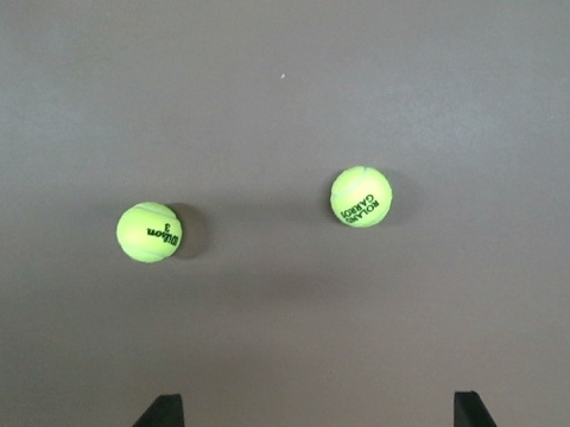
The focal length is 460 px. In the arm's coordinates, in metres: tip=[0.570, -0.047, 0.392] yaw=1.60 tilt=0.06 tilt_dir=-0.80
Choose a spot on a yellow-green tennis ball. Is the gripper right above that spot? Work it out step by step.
Yellow-green tennis ball: pixel (150, 231)
Where the gripper would land: (351, 232)
Offset right in the picture ≈ -0.216 m
Offset up in the picture ≈ 0.013 m
Picture right, in the arm's axes = (cos(yaw), sin(yaw)) = (cos(1.60), sin(1.60)) = (-0.029, 1.000)
Picture up, in the arm's axes = (-sin(yaw), cos(yaw)) = (-1.000, -0.029)
Move = offset right * picture right + offset up * picture up = -0.216 * (-0.029, 1.000) + 0.013 * (-1.000, -0.029) = (-0.007, -0.216) m
Goal = tip + move = (0.570, -0.047) + (-0.007, -0.216) = (0.563, -0.263) m
Distance to move = sqrt((-0.007)^2 + (-0.216)^2) = 0.216 m
Lined up (within 0.02 m)? 0.216 >= 0.02, so no
